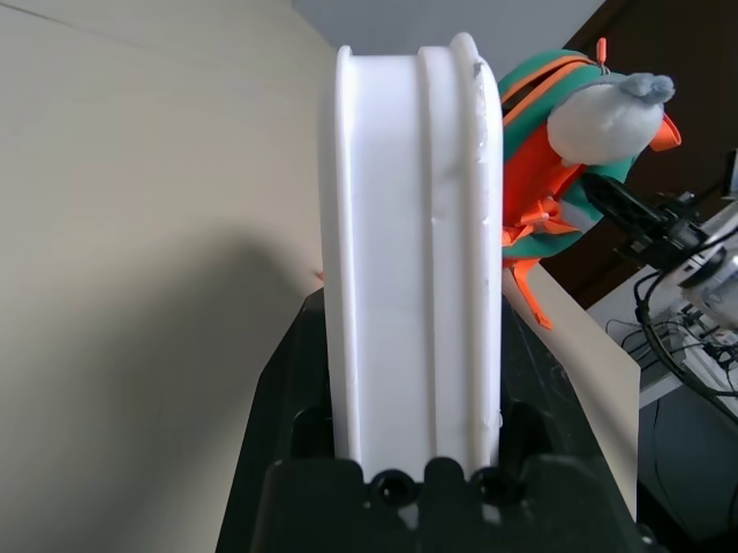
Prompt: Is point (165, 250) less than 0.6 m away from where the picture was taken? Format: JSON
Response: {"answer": true}

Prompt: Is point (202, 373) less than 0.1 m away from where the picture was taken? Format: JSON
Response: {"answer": false}

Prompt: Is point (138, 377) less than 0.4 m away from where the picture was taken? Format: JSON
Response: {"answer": true}

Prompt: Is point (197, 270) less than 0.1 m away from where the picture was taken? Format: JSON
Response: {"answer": false}

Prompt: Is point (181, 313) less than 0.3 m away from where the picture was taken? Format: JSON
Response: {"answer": true}

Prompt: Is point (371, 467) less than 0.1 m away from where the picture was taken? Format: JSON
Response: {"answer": true}

